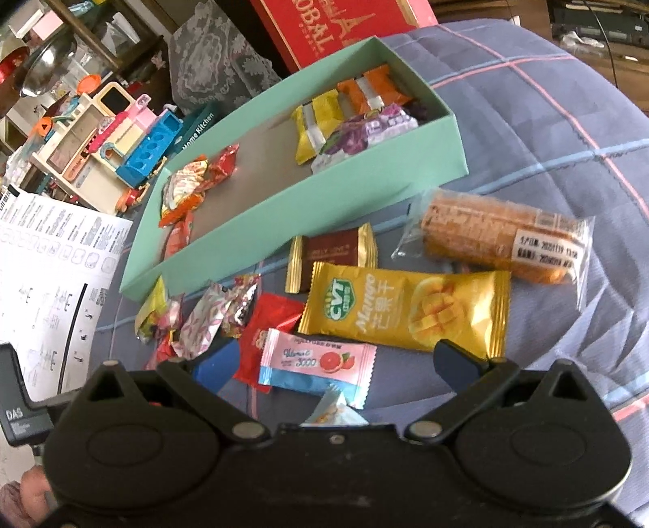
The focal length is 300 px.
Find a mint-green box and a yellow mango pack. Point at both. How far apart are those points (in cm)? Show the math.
Mint-green box: pixel (273, 200), depth ≈ 21.4 cm
Yellow mango pack: pixel (381, 307), depth ≈ 18.1 cm
Gap in the image plane ≈ 10.3 cm
Depth gap = 21.4 - 18.1 = 3.3 cm
Total distance = √(gap in the image plane² + depth gap²) = √(10.3² + 3.3²) = 10.8 cm
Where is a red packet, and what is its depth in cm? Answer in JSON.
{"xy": [278, 312], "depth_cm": 22.2}
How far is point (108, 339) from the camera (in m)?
0.375
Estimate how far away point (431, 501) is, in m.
0.036
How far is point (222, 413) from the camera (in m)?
0.059
